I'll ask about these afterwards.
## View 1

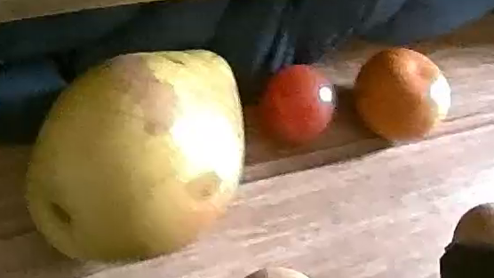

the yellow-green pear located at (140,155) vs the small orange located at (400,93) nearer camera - the yellow-green pear
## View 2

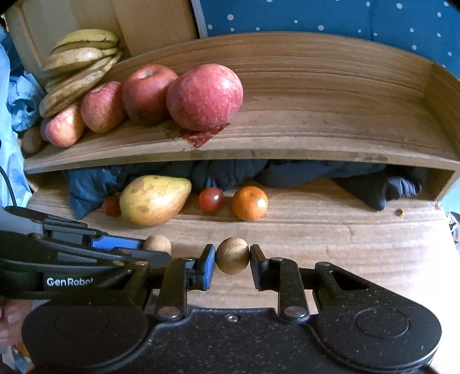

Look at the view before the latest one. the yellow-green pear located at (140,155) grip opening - 2.1 in
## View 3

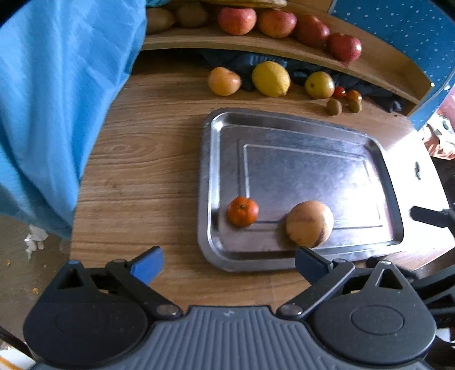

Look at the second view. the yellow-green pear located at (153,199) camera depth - 7.3 in
